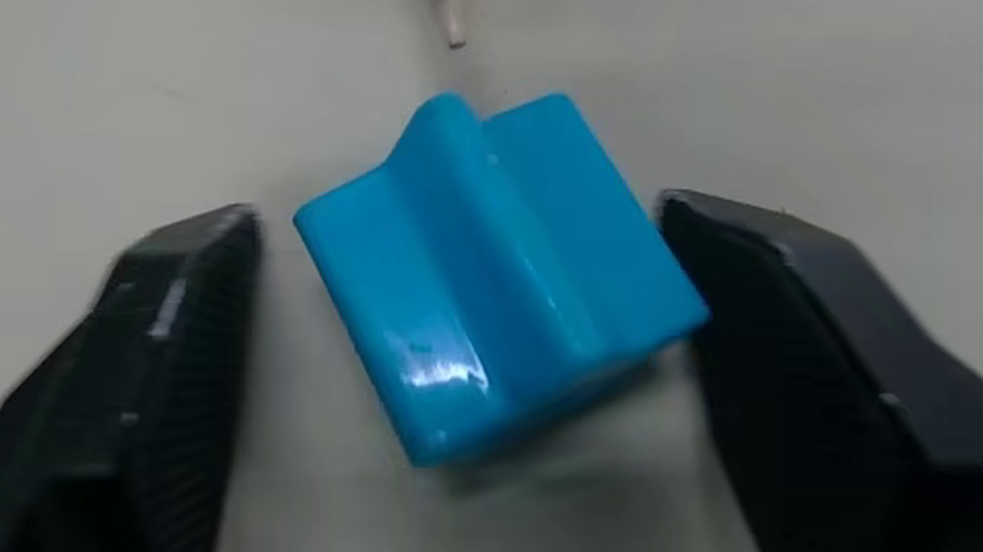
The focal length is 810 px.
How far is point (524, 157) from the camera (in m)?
0.09
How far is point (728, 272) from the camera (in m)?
0.09
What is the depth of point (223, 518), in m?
0.09
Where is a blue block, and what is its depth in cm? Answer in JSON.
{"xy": [499, 274], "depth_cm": 7.7}
